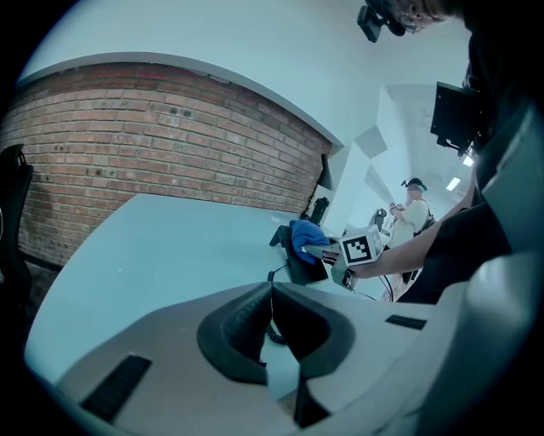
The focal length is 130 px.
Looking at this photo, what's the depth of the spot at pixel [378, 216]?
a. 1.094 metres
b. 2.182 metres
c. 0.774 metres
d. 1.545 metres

b

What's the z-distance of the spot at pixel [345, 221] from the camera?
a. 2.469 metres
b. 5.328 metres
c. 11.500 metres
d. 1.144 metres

d

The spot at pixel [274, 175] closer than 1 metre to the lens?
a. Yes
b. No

a

